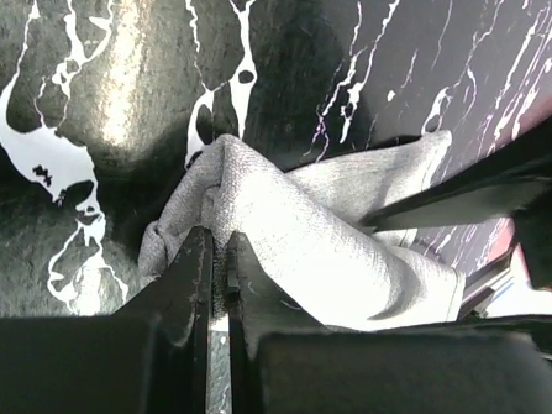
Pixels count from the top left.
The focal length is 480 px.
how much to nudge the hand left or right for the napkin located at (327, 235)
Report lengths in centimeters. 4 cm right.
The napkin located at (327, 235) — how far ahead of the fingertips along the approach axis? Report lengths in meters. 0.02 m.
